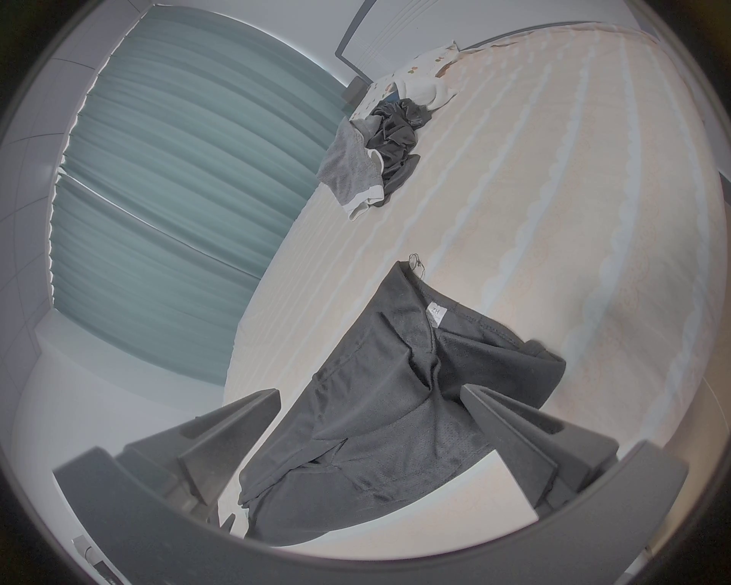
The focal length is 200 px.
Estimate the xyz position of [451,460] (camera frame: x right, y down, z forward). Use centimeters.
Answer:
(5.7, 11.1, 10.1)

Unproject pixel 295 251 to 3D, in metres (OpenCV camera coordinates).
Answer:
(-0.282, -0.169, 0.766)

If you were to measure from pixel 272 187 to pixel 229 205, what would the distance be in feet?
1.195

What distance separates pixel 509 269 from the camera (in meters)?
0.140

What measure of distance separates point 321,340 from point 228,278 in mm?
1650

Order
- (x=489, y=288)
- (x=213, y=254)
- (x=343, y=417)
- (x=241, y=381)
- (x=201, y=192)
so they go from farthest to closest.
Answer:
(x=213, y=254) > (x=201, y=192) > (x=241, y=381) > (x=343, y=417) > (x=489, y=288)

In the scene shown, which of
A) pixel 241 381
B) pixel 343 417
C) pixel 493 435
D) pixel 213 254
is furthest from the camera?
pixel 213 254

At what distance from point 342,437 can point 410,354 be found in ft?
0.378

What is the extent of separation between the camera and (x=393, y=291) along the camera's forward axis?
0.218 m

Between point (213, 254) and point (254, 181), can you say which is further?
point (213, 254)

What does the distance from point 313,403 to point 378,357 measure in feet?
0.403

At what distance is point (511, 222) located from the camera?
151mm

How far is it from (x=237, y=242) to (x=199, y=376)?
1.744 metres

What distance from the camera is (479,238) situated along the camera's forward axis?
173 mm

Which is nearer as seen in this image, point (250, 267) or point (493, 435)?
point (493, 435)

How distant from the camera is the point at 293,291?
1.826 ft

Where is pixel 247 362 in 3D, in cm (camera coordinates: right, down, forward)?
(-47.2, 27.8, 69.6)

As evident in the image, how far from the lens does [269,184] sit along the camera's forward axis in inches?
50.65

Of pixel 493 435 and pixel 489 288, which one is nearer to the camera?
pixel 493 435

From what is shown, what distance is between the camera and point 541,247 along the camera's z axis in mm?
124

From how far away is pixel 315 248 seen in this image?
562 mm

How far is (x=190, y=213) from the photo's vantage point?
1.135m

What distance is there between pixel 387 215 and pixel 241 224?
149.6 centimetres
